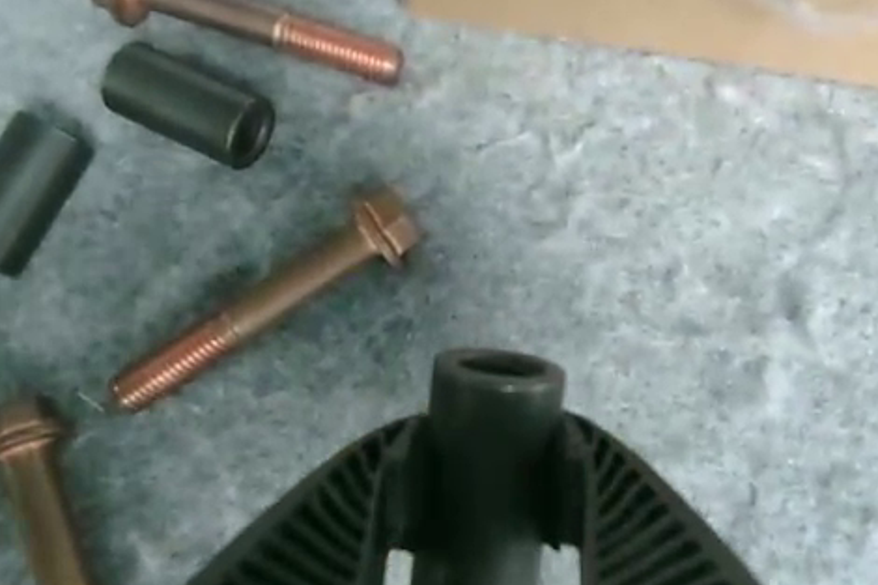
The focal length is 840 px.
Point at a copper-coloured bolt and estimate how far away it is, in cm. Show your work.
Location: (382, 232)
Edge pixels: (135, 410), (406, 210)
Apparent span = sqrt((406 - 135)^2 + (410 - 210)^2) = 337 px
Actual span: about 7.3 cm
Distance = focal length * actual span / apparent span = 840 * 7.3 / 337 = 18.2 cm
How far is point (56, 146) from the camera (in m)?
0.190
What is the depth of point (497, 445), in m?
0.120
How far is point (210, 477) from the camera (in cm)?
18.5
